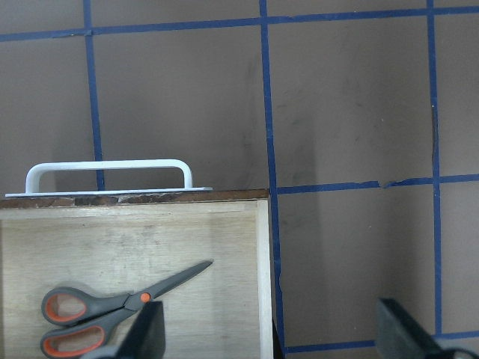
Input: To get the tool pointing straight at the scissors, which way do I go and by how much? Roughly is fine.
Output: 176 millimetres left and 112 millimetres down, roughly.
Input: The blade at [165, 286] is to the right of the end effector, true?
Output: No.
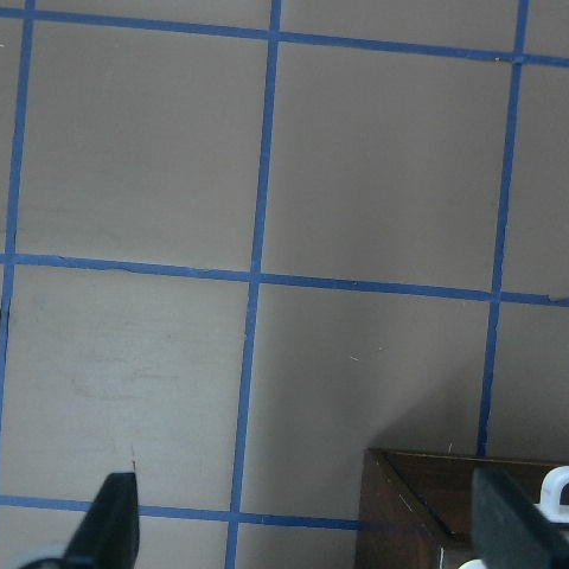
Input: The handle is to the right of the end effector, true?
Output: Yes.
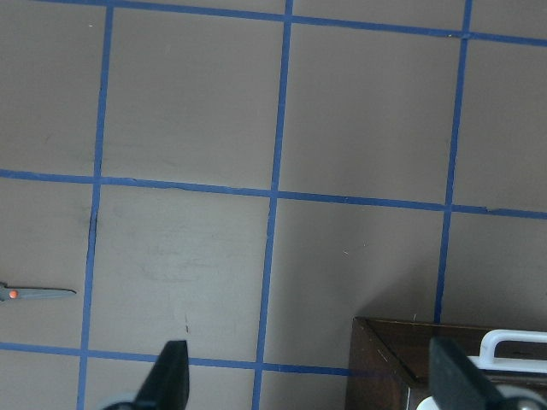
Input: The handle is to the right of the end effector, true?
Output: Yes.
